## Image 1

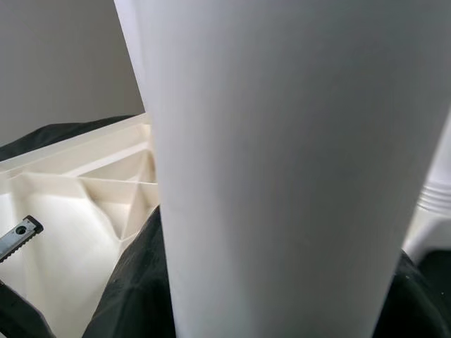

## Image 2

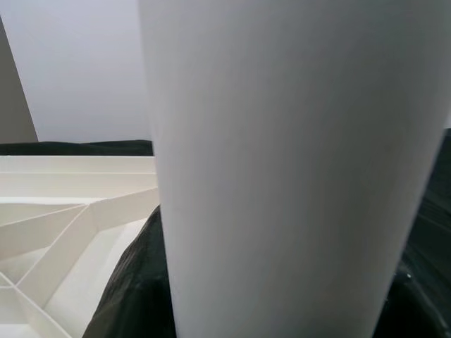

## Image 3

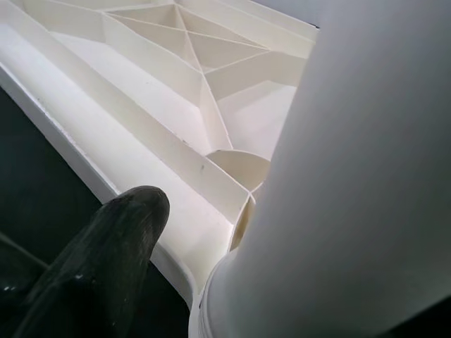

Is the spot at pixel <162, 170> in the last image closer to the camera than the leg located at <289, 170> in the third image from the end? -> nope
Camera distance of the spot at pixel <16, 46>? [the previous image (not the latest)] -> 18.4 inches
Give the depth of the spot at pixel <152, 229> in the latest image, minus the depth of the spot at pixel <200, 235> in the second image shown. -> 1.0 inches
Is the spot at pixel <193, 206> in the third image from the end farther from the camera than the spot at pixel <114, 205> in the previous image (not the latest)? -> nope
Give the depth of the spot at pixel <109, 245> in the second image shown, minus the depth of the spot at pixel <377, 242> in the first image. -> 8.1 inches
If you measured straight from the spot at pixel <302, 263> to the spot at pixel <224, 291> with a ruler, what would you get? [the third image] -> 0.9 inches
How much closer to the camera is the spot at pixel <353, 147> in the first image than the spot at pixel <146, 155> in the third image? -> 4.6 inches
